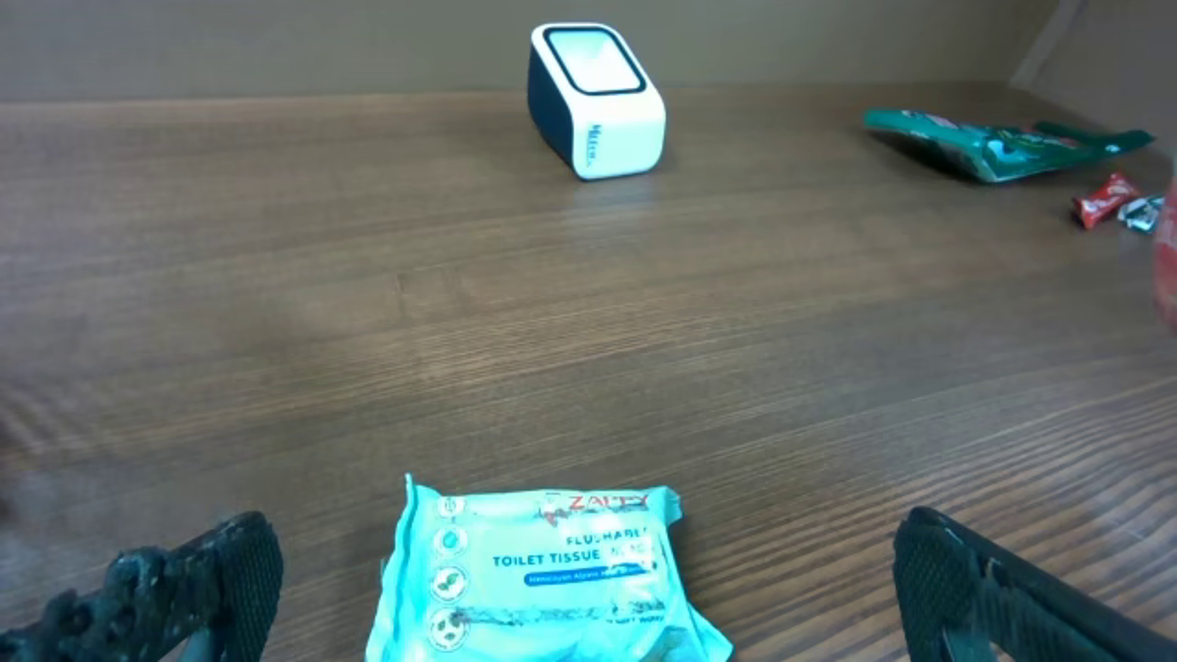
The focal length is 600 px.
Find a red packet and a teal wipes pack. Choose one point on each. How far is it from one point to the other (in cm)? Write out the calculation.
Red packet: at (1117, 194), depth ≈ 60.3 cm
Teal wipes pack: at (534, 572), depth ≈ 22.0 cm
Gap across the image ≈ 60.5 cm
Depth gap = 60.3 - 22.0 = 38.3 cm
Total distance = sqrt(gap across the image^2 + depth gap^2) = sqrt(60.5^2 + 38.3^2) = 71.6 cm
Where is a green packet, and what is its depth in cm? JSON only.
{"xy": [999, 153], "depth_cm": 61.4}
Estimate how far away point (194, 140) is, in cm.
46.7
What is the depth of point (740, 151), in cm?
58.5
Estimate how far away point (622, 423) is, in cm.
31.5
